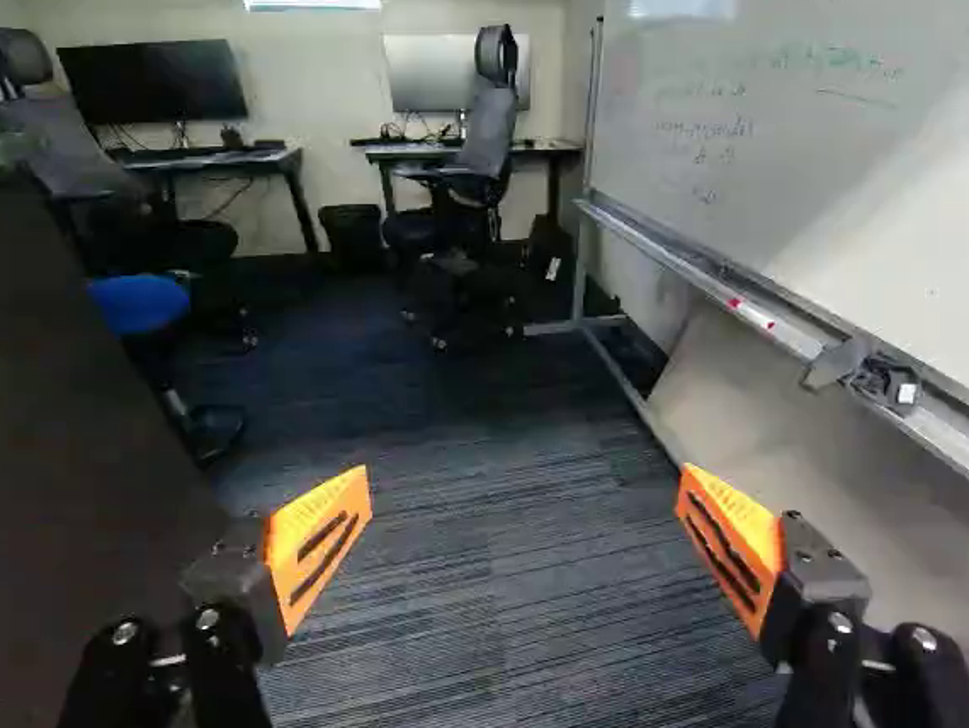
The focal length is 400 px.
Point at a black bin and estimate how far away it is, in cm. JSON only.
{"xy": [352, 227], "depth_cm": 262.6}
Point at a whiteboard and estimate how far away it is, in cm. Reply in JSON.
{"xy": [828, 121], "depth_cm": 65.2}
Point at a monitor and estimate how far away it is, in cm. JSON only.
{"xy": [164, 82], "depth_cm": 207.1}
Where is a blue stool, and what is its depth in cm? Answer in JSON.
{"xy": [140, 307], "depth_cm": 106.7}
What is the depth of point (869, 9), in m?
0.559
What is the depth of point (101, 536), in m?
0.584
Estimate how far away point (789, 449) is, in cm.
96.9
